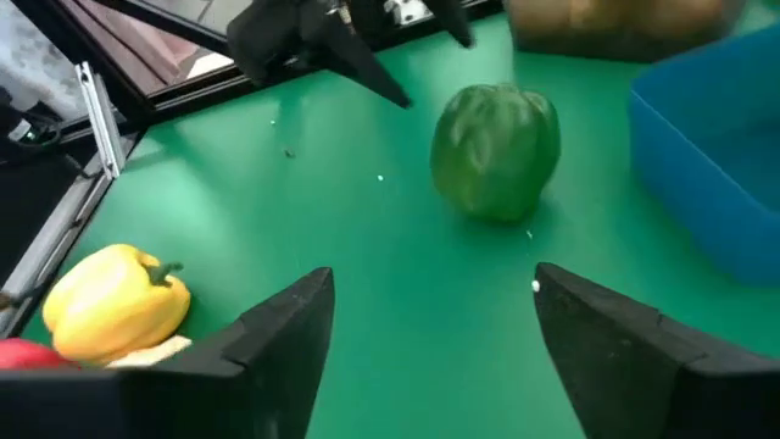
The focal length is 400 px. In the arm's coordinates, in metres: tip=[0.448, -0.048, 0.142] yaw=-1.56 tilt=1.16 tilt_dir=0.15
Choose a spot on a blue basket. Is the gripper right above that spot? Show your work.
Blue basket: pixel (705, 96)
Where the gripper would land: (485, 431)
Error right in the picture ≈ 0.179 m
Error up in the picture ≈ 0.176 m
Picture right, in the arm's axes = (cos(yaw), sin(yaw)) = (cos(-1.56), sin(-1.56)) = (0.011, -1.000)
Picture up, in the arm's axes = (-sin(yaw), cos(yaw)) = (1.000, 0.011)
Move = error right * picture right + error up * picture up = 0.179 * (0.011, -1.000) + 0.176 * (1.000, 0.011) = (0.178, -0.177) m
Goal = tip + move = (0.448, -0.048) + (0.178, -0.177) = (0.626, -0.225) m
Length of the move = sqrt(0.178^2 + (-0.177)^2) = 0.251 m
Lined up (within 0.02 m)? 0.251 >= 0.02, so no
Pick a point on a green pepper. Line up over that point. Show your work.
Green pepper: pixel (496, 138)
Where the gripper would land: (485, 431)
Error right in the picture ≈ 0.038 m
Error up in the picture ≈ 0.138 m
Picture right, in the arm's axes = (cos(yaw), sin(yaw)) = (cos(-1.56), sin(-1.56)) = (0.011, -1.000)
Picture up, in the arm's axes = (-sin(yaw), cos(yaw)) = (1.000, 0.011)
Move = error right * picture right + error up * picture up = 0.038 * (0.011, -1.000) + 0.138 * (1.000, 0.011) = (0.138, -0.036) m
Goal = tip + move = (0.448, -0.048) + (0.138, -0.036) = (0.586, -0.084) m
Length of the move = sqrt(0.138^2 + (-0.036)^2) = 0.143 m
Lined up before moving (within 0.02 m)? 0.143 >= 0.02, so no
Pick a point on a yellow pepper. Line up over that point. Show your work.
Yellow pepper: pixel (117, 303)
Where the gripper would land: (485, 431)
Error right in the picture ≈ -0.228 m
Error up in the picture ≈ 0.081 m
Picture right, in the arm's axes = (cos(yaw), sin(yaw)) = (cos(-1.56), sin(-1.56)) = (0.011, -1.000)
Picture up, in the arm's axes = (-sin(yaw), cos(yaw)) = (1.000, 0.011)
Move = error right * picture right + error up * picture up = -0.228 * (0.011, -1.000) + 0.081 * (1.000, 0.011) = (0.078, 0.229) m
Goal = tip + move = (0.448, -0.048) + (0.078, 0.229) = (0.526, 0.181) m
Length of the move = sqrt(0.078^2 + 0.229^2) = 0.242 m
Lined up before moving (within 0.02 m)? 0.242 >= 0.02, so no
